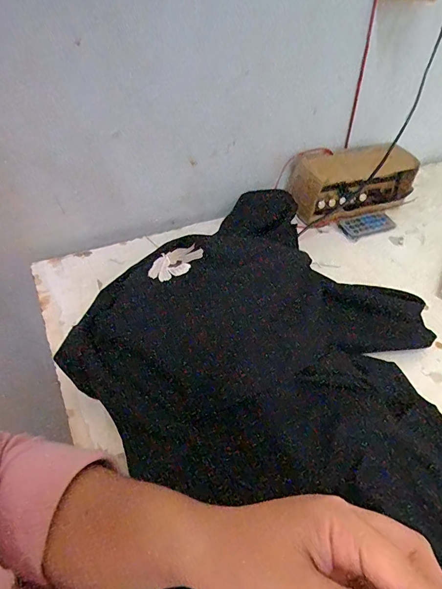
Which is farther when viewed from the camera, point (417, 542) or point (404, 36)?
point (404, 36)

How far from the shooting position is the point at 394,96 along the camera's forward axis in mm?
560

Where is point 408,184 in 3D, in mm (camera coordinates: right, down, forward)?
(286, -168, 582)

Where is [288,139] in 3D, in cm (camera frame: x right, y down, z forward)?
(9.5, -21.8, 53.6)

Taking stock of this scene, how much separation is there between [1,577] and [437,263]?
1.803 feet

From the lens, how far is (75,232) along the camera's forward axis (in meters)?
0.52

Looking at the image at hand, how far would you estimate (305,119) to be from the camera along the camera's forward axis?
0.52 meters

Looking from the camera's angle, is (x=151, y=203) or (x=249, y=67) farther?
(x=151, y=203)

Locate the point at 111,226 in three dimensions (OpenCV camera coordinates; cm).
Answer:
(-15.5, -9.6, 53.9)

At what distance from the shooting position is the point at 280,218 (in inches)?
18.79

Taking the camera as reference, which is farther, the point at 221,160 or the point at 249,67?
the point at 221,160

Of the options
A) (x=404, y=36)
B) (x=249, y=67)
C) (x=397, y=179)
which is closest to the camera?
(x=249, y=67)

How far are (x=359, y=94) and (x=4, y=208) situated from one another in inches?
19.36

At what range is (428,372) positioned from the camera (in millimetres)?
404

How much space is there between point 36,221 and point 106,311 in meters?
0.19

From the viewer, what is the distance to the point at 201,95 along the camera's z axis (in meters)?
0.42

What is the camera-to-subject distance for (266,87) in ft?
1.53

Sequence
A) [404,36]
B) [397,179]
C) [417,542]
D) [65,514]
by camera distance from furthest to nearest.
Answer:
[397,179] → [404,36] → [65,514] → [417,542]

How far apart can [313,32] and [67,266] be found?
41.0cm

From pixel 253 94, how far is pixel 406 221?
0.30 metres

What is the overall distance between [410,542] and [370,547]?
1.23 inches

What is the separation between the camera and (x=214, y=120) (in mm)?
459

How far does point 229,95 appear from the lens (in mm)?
444
